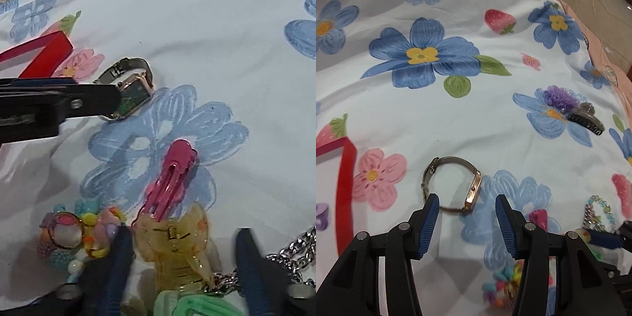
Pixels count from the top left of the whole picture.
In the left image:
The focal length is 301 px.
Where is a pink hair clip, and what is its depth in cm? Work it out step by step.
Pixel: (169, 178)
Edges: (155, 181), (184, 196)
Span in the image = sqrt((184 - 155)**2 + (196 - 181)**2) = 33 px
Actual span ~ 1.9 cm
Depth = focal length * actual span / span in the image = 301 * 1.9 / 33 = 17.3 cm
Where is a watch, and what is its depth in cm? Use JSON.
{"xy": [133, 88], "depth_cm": 21.7}
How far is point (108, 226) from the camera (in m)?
0.162
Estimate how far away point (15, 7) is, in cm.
48.1
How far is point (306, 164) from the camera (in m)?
0.153
